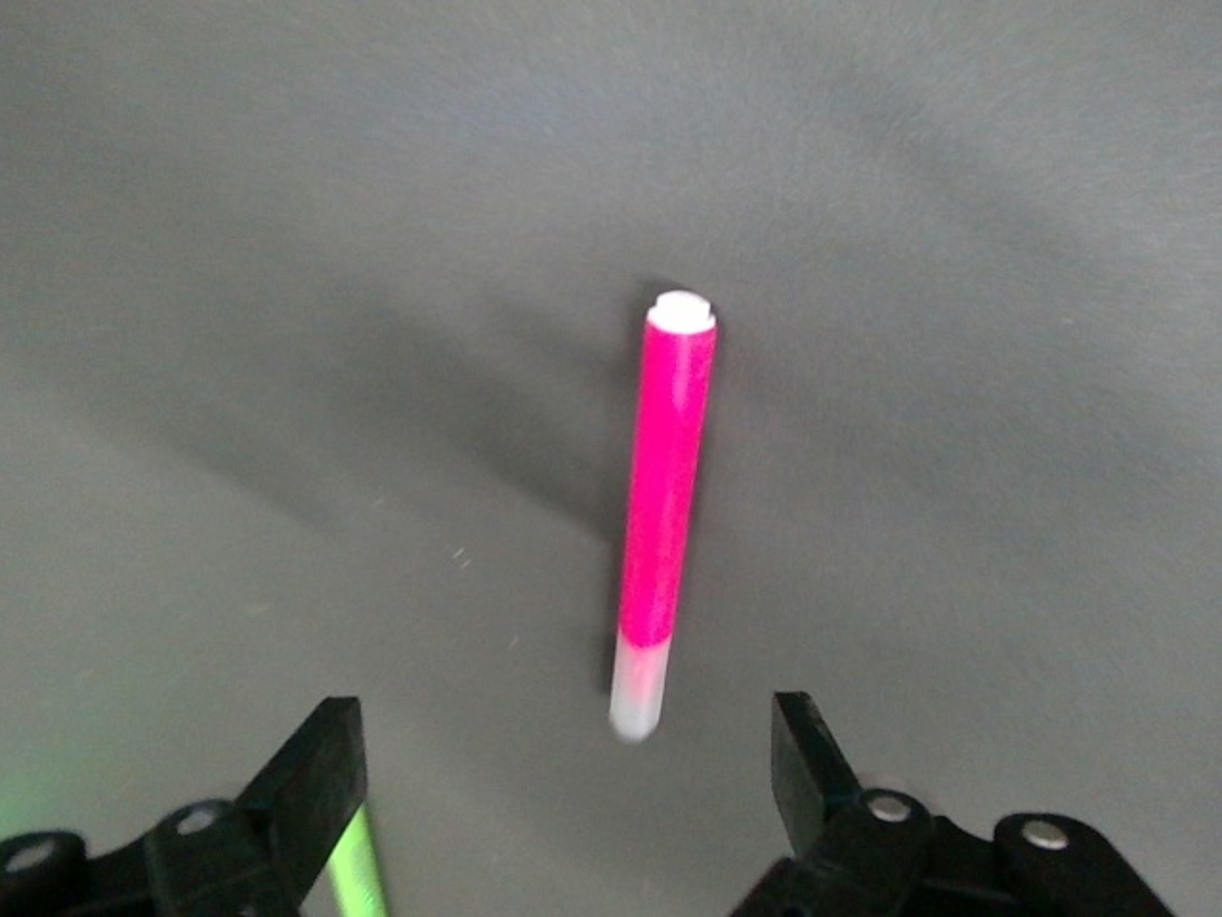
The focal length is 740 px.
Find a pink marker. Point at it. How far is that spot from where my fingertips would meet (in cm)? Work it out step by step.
Where the fingertips would meet: at (570, 746), depth ≈ 16.4 cm
Pink marker: at (663, 511), depth ≈ 18.7 cm
Forward = object depth - fingertip depth = 18.7 - 16.4 = 2.3 cm
Right of the fingertips ≈ 2.2 cm
Down from the fingertips ≈ -5.1 cm
Straight-line distance = sqrt(forward^2 + right^2 + down^2) = sqrt(2.3^2 + 2.2^2 + (-5.1)^2) = 6.0 cm
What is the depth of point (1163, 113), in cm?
13.7
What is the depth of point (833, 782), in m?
0.117
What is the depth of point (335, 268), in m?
0.182
